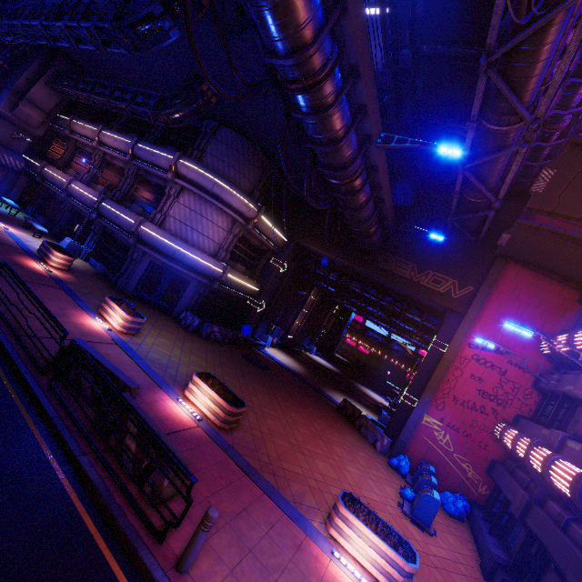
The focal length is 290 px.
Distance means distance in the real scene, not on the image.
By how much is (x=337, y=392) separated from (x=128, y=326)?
1776 centimetres

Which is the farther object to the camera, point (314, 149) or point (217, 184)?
point (217, 184)

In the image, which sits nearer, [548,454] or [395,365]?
[548,454]

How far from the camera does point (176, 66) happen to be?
1562 centimetres

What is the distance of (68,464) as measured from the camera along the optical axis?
5.81 meters

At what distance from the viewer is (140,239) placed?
18047mm

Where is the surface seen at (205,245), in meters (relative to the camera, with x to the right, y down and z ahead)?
(-5.57, -2.95, 19.05)

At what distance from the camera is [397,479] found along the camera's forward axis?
536 inches

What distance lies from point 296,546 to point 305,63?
40.3 ft

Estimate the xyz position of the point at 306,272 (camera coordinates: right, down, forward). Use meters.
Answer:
(1.42, -1.77, 27.61)

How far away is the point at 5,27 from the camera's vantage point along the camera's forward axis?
1546 cm

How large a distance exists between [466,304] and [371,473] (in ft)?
37.2

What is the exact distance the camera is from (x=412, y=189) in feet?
70.1

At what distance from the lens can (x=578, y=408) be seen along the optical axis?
11.2m

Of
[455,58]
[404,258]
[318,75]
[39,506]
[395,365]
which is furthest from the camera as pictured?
[395,365]

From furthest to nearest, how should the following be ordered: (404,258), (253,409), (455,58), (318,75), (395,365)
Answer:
1. (395,365)
2. (404,258)
3. (455,58)
4. (253,409)
5. (318,75)

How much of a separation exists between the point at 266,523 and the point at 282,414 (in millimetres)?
6762

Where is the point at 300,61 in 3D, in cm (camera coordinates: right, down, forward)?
(26, -613, 777)

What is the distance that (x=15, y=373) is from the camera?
287 inches

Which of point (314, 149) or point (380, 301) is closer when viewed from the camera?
point (314, 149)

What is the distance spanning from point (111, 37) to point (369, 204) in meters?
12.9

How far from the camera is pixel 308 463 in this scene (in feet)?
34.7

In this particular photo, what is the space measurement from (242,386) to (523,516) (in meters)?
11.3
